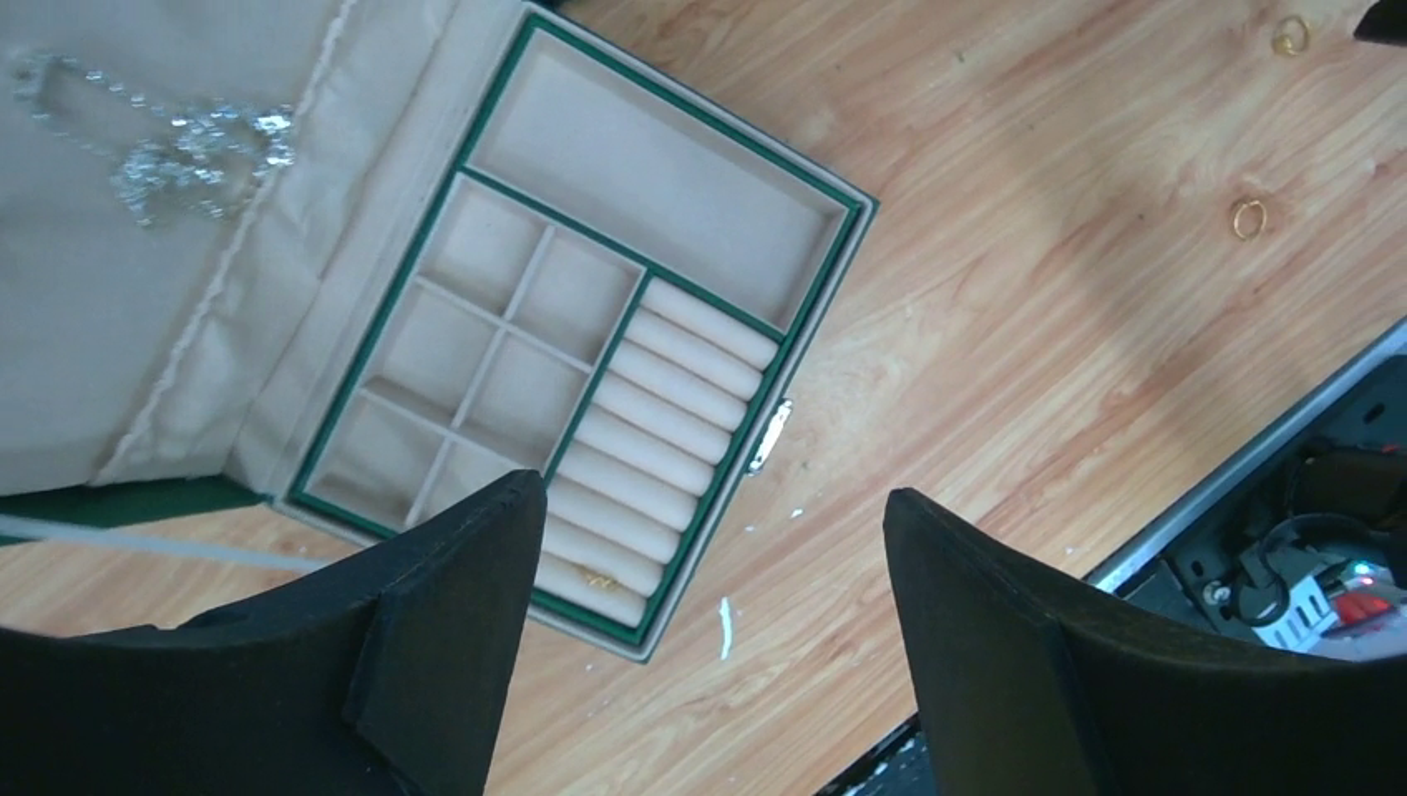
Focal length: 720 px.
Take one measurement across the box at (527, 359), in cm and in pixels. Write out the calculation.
True span: about 20.5 cm
Endpoints: (248, 209), (743, 475)
Span in pixels = sqrt((743 - 248)^2 + (475 - 209)^2) = 562 px
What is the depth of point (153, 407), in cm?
22.9
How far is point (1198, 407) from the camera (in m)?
0.414
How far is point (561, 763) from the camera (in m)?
0.372
